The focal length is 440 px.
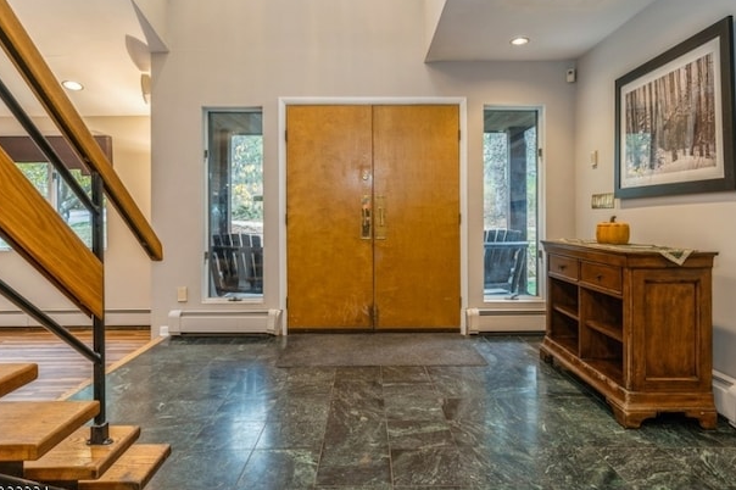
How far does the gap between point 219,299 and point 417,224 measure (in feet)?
6.39

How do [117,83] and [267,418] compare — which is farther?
[117,83]

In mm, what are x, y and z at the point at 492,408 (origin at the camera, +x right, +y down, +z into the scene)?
(694, 910, 2431)

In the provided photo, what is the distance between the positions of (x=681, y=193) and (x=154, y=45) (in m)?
4.19

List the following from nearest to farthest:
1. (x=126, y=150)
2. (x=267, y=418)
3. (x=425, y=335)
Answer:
(x=267, y=418) → (x=425, y=335) → (x=126, y=150)

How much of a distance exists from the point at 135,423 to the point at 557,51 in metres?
4.07

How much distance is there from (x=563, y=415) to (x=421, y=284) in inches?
73.9

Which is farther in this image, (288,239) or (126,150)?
(126,150)

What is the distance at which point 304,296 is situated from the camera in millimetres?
4043

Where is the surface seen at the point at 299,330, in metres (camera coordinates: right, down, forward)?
(-0.63, 0.79, 4.04)

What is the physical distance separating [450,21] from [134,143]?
3.65 metres

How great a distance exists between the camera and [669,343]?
2.20m

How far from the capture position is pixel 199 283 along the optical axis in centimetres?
400

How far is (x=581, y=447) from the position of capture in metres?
2.00

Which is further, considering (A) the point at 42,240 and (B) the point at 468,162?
(B) the point at 468,162

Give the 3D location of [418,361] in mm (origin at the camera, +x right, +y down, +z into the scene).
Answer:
(376, 865, 3258)

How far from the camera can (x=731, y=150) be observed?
2.21 metres

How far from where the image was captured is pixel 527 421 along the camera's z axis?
2279mm

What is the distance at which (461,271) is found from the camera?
4.03m

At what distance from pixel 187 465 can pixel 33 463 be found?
0.61 m

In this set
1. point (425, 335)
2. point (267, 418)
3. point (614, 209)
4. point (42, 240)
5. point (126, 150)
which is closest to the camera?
point (42, 240)

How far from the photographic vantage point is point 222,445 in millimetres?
2032

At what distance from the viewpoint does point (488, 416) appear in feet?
7.67
